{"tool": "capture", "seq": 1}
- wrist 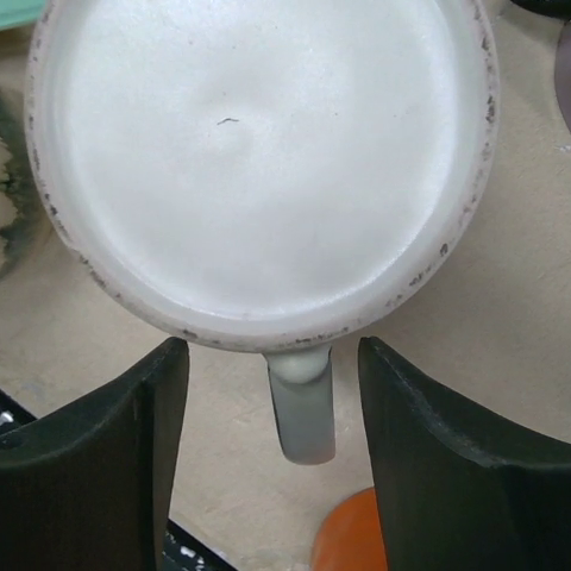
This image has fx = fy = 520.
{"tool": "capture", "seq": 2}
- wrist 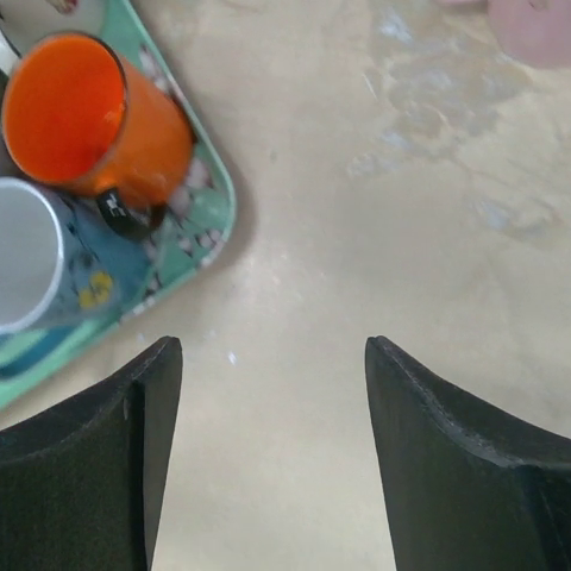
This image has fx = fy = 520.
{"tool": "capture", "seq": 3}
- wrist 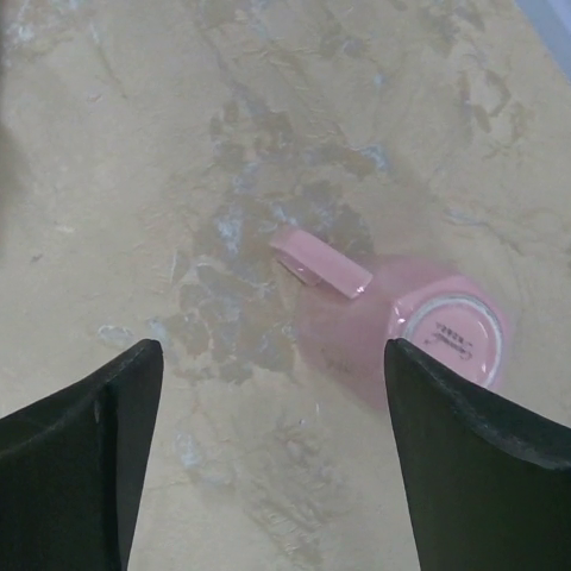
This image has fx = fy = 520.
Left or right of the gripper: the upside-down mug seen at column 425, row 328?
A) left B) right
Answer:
B)
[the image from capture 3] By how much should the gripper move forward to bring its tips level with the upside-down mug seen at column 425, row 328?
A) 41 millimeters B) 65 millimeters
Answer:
A)
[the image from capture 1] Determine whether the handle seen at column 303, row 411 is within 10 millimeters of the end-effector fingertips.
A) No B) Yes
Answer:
A)
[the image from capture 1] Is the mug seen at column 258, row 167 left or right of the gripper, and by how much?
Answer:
left: 3 millimeters
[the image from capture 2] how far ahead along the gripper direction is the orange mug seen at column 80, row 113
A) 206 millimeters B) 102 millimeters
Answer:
A)
